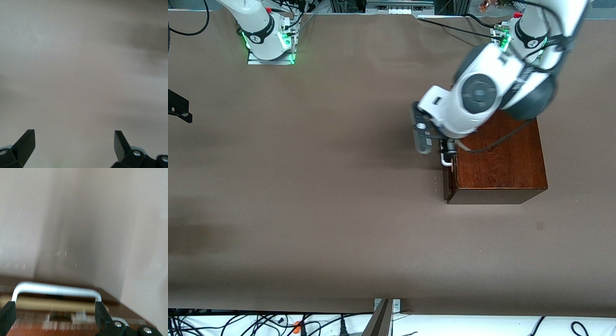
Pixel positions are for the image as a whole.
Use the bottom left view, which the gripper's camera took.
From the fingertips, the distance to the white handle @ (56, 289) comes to 7.9 centimetres.
